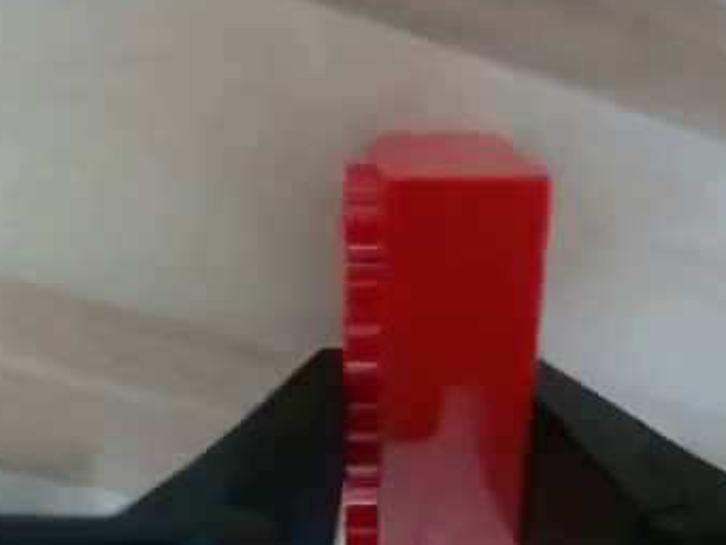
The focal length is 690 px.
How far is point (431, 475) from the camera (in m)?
0.090
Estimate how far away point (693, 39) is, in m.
0.109
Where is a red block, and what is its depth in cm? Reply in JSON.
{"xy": [450, 194], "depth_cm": 8.1}
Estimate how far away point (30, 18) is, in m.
0.101
